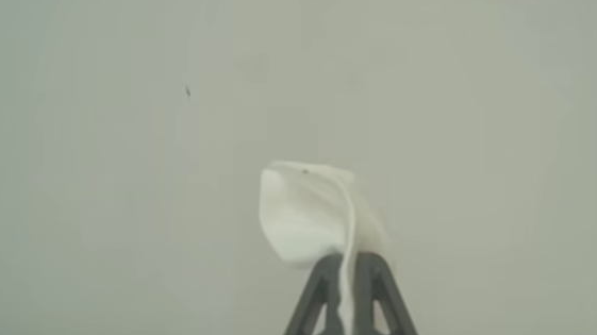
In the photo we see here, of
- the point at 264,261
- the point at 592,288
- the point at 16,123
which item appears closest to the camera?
the point at 592,288

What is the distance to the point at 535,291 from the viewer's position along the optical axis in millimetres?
453

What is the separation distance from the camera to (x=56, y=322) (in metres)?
0.633

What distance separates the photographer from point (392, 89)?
1.579 ft

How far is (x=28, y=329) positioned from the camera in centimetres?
64.7

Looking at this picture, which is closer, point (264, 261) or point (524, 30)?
point (524, 30)

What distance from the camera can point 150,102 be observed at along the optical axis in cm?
56.3

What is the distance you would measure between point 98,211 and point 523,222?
44.3 cm

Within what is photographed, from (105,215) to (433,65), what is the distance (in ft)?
1.241

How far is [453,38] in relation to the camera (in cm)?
45.9

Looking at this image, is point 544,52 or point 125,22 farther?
point 125,22

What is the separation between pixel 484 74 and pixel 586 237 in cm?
17.0

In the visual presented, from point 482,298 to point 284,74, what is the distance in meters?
0.282

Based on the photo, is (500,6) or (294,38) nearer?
(500,6)

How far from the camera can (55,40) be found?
1.936 feet

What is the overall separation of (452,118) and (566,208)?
12.9 centimetres

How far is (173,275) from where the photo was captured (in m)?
0.579

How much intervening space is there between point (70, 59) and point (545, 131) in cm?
47.0

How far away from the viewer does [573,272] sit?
44.0cm

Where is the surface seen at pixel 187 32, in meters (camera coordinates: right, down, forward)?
(-0.102, -0.125, 0.542)

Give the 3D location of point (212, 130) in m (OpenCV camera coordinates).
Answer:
(-0.083, -0.035, 0.544)

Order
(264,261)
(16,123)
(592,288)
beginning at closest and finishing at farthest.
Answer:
(592,288) → (264,261) → (16,123)

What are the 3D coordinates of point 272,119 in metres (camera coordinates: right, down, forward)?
(-0.023, -0.044, 0.522)
